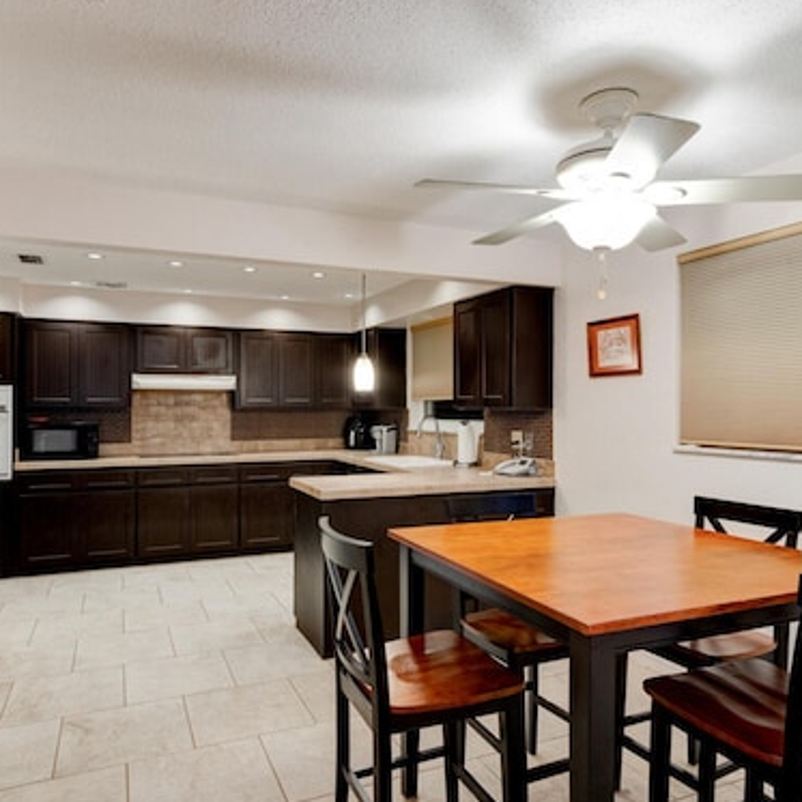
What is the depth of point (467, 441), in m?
5.016
